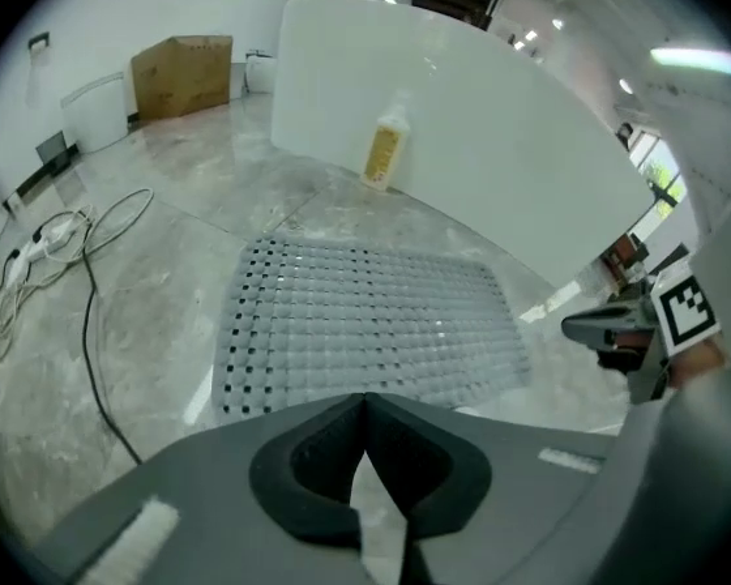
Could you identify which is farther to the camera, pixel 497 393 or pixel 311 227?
pixel 311 227

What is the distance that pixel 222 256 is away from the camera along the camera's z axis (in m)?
0.327

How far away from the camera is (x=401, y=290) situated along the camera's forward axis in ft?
1.278

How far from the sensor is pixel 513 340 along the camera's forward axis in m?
0.409

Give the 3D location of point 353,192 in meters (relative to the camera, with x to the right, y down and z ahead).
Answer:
(-0.038, -0.307, 0.568)

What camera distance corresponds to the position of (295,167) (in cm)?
58.3

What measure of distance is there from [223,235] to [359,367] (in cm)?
37.7

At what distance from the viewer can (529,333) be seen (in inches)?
17.51

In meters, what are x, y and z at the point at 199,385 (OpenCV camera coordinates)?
(-0.228, 0.127, 0.207)

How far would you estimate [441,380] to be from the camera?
1.003ft

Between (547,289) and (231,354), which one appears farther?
(547,289)

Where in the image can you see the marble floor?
[159, 304]

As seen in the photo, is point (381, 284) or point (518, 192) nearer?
point (381, 284)

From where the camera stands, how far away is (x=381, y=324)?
334 millimetres

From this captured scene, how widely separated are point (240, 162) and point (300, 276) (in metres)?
0.552

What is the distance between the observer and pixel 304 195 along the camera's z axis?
1.638 ft

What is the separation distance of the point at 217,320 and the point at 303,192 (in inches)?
16.03

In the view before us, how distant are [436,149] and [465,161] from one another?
0.316 ft
